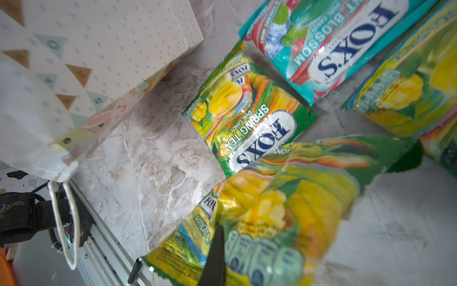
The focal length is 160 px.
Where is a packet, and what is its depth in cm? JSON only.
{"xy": [245, 115], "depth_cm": 20.2}
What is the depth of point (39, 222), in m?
0.355
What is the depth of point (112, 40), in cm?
15.4
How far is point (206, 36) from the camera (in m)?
0.291
